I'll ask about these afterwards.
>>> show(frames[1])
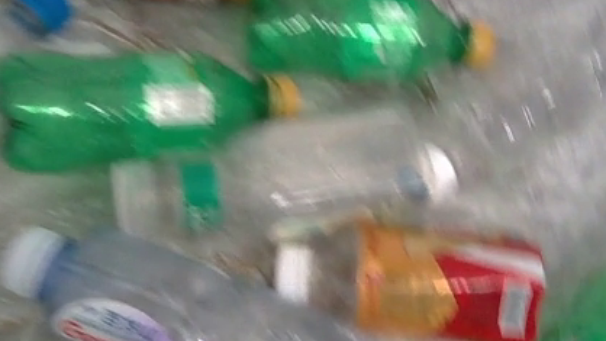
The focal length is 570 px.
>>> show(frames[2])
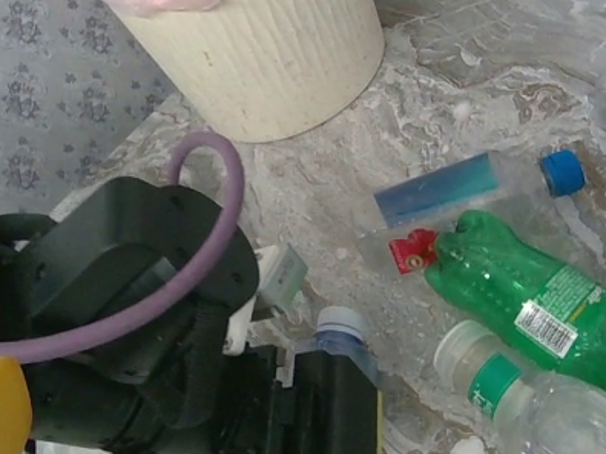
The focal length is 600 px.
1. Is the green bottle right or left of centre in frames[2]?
right
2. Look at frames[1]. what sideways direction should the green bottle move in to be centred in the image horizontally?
right
